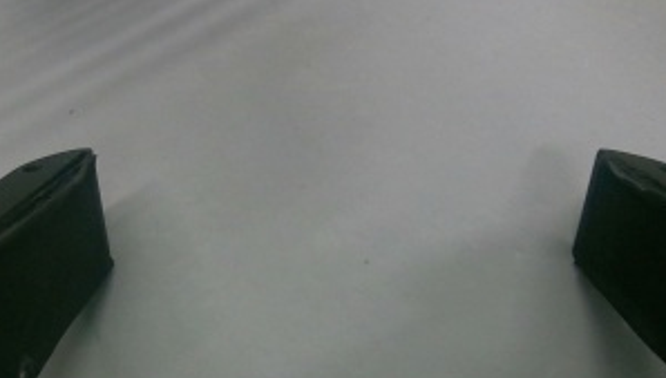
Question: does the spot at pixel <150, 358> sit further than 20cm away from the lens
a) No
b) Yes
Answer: a)

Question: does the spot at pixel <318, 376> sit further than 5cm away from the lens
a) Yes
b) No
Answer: a)

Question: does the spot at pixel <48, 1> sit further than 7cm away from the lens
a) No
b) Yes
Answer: b)

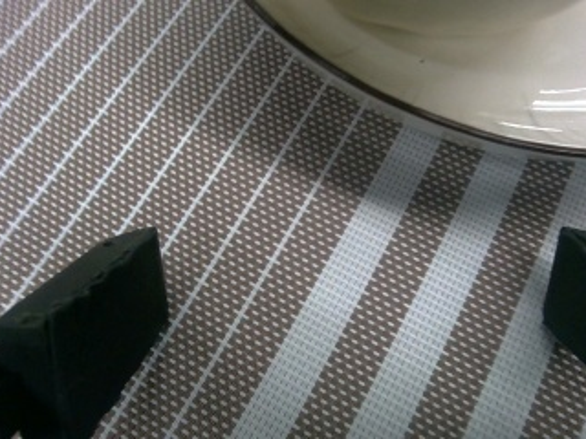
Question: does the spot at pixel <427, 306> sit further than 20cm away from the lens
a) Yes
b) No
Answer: b)

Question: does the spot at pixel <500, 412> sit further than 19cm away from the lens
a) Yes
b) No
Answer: b)

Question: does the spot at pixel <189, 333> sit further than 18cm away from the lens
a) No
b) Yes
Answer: a)

